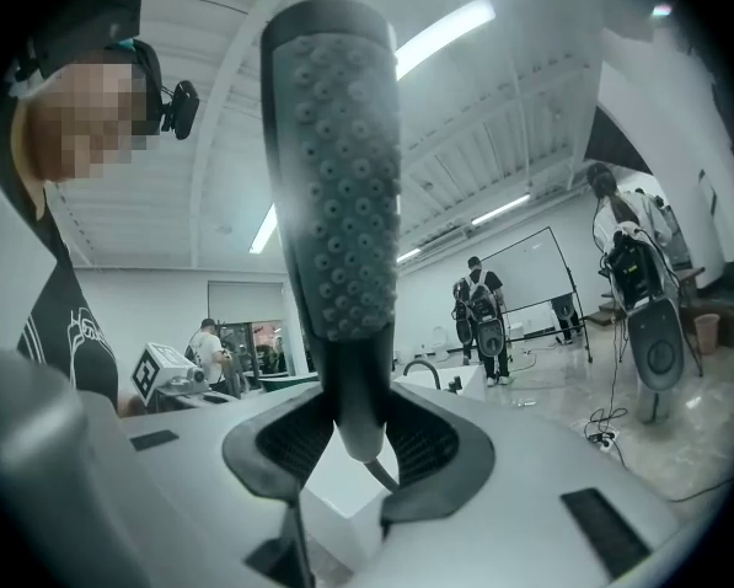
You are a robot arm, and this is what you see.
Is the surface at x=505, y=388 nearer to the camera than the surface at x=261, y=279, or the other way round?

surface at x=505, y=388

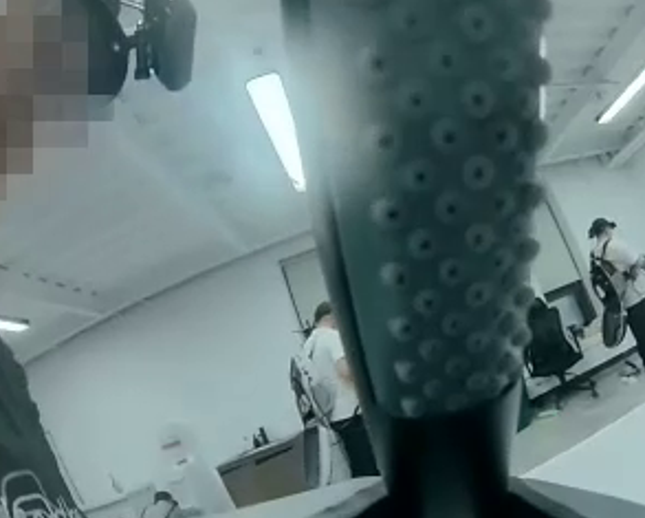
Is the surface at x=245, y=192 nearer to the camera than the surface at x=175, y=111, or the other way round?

surface at x=175, y=111

